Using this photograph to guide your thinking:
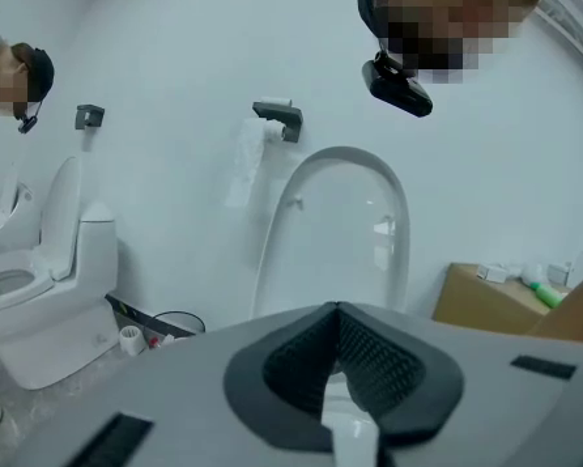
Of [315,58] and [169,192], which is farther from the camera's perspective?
[169,192]

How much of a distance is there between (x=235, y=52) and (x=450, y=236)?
1185 mm

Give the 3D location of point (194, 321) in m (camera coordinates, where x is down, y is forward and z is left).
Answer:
(0.397, 0.860, 0.445)

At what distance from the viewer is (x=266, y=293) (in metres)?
0.515

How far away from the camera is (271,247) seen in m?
0.510

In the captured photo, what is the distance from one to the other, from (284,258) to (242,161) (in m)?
0.333

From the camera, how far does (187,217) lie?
788mm

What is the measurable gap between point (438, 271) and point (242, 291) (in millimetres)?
805

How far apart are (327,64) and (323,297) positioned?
82.4 centimetres

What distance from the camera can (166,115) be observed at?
0.729 metres

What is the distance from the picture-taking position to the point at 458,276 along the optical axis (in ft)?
1.975

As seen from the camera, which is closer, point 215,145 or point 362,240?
point 362,240

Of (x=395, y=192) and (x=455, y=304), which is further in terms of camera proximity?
(x=455, y=304)

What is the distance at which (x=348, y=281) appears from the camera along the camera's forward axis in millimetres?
509

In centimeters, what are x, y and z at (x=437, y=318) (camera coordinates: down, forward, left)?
(39.9, 69.3, -61.1)

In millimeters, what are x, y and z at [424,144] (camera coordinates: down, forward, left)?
(-334, 587, -497)

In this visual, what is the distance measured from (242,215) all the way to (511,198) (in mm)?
1199

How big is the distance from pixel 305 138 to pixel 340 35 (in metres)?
0.485

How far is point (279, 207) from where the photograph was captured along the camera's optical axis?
0.501 m

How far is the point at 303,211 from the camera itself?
0.502 metres

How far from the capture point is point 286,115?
1.893ft
